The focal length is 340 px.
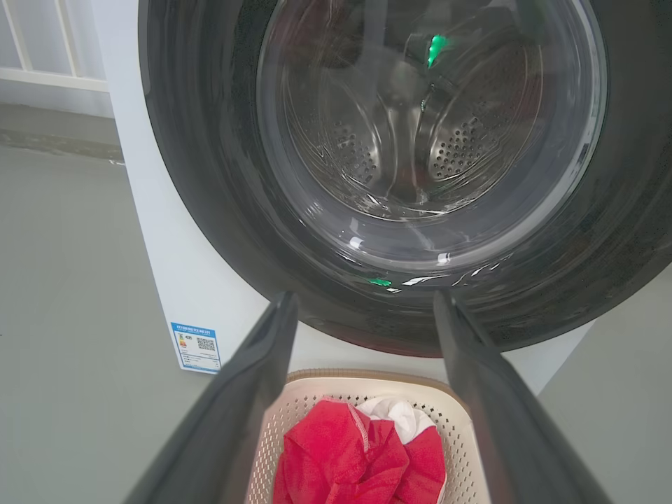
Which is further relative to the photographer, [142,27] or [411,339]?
[411,339]

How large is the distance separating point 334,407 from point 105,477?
0.331 m

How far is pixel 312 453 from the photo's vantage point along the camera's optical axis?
17.60 inches

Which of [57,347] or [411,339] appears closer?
[411,339]

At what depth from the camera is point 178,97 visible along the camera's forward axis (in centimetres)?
32.1

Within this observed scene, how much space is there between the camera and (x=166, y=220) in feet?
1.460

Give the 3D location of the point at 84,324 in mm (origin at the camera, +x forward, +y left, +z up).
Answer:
(706, 495, -142)

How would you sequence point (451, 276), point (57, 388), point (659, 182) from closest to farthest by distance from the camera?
1. point (659, 182)
2. point (451, 276)
3. point (57, 388)

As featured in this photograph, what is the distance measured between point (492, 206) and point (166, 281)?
0.445 m

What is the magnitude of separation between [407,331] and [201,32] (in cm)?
37.0

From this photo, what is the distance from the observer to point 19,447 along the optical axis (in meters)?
0.508

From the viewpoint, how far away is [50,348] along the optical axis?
2.142 ft

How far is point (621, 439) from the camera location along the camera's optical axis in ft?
1.892

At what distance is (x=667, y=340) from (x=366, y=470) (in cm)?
89.3

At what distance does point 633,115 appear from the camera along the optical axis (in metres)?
0.265

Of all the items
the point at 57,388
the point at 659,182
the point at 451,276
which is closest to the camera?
the point at 659,182

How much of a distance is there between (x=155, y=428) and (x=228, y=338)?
0.582 feet

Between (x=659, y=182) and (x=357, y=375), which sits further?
(x=357, y=375)

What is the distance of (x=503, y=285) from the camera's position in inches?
14.75

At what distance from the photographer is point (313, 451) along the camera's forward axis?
1.466 ft

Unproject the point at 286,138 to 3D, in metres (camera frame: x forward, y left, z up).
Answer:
(0.366, 0.053, 0.121)

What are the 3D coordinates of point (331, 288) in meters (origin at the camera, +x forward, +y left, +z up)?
(0.418, 0.006, -0.043)

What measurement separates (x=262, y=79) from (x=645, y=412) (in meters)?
0.890
